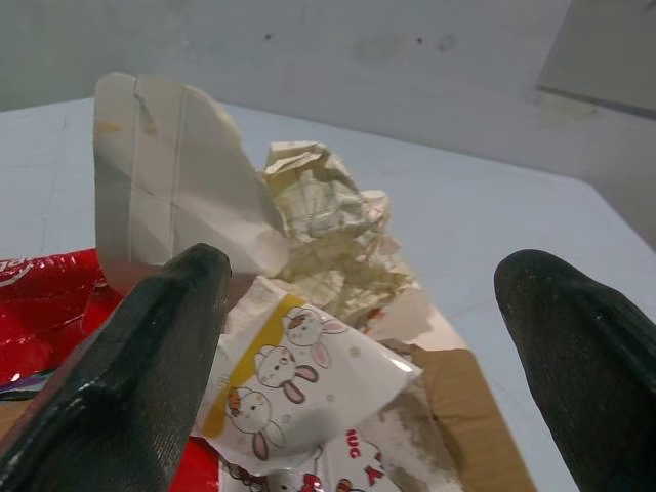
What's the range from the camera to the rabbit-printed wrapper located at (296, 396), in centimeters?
~14.0cm.
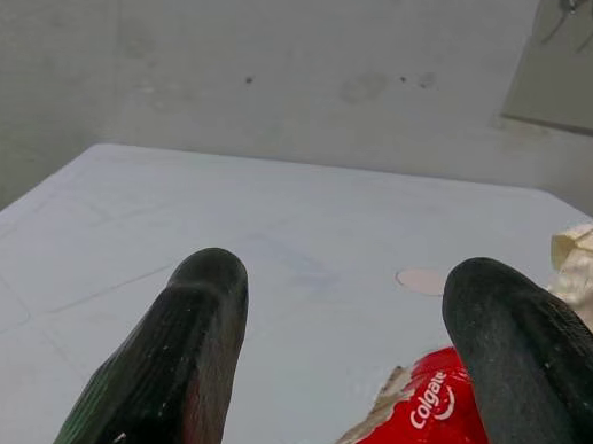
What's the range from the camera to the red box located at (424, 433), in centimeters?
~20.5cm.
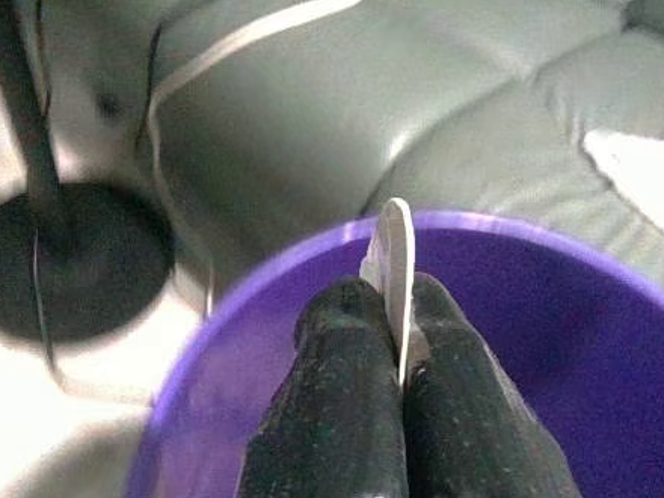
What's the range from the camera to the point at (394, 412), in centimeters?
~6.4cm.
